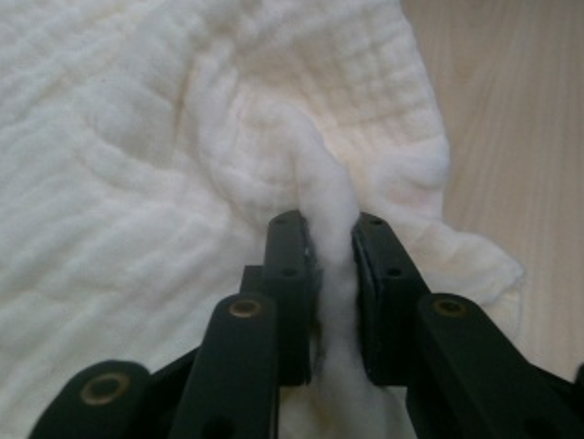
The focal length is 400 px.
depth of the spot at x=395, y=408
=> approx. 8.2 centimetres
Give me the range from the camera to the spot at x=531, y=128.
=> approx. 16.5 centimetres
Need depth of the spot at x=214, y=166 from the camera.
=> approx. 10.3 centimetres
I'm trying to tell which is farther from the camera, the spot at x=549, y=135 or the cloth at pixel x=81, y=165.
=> the spot at x=549, y=135
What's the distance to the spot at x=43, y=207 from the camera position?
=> approx. 9.7 centimetres
